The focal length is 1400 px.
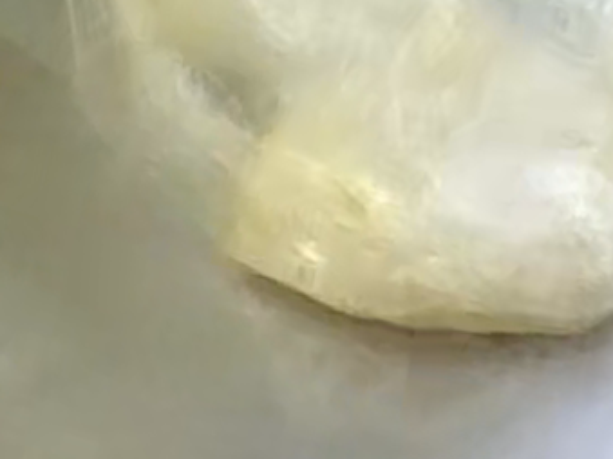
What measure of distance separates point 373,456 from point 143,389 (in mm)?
97

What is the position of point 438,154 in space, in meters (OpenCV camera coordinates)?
(0.054, -0.032, 0.607)

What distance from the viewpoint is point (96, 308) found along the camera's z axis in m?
0.62

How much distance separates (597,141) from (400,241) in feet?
0.33

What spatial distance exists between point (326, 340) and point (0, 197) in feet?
0.58

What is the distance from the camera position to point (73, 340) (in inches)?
23.74

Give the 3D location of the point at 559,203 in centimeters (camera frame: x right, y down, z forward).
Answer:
(10.0, -1.1, 59.3)

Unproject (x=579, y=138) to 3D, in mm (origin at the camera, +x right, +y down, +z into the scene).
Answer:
(112, -39, 615)

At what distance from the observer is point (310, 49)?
615 millimetres

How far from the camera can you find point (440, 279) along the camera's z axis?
569 millimetres

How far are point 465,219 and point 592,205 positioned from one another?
0.165 feet

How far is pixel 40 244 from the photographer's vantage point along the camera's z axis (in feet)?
2.14

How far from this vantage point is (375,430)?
23.00 inches

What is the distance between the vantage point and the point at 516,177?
60.2 centimetres

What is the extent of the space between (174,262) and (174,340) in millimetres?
41

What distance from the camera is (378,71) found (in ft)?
2.02

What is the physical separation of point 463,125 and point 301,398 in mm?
134

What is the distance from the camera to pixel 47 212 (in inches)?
26.11
